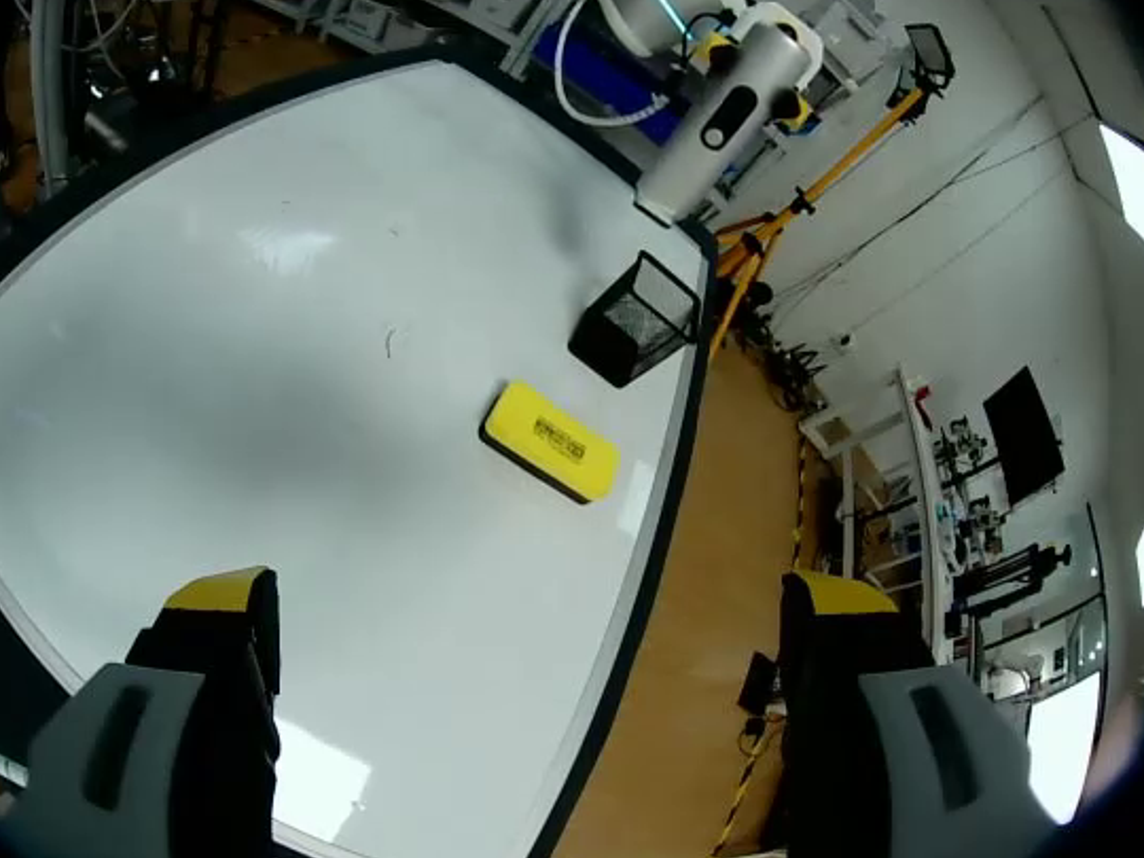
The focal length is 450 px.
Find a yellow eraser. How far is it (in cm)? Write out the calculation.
Location: (530, 429)
Endpoints: (494, 404), (611, 484)
Size in the image = √((611 - 494)² + (484 - 404)²) = 142 px
True size ≈ 11.1 cm
Depth = focal length · true size / size in the image = 450 · 11.1 / 142 = 35.2 cm
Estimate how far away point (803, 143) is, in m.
1.71
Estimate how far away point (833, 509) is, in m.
2.15
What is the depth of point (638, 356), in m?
0.40
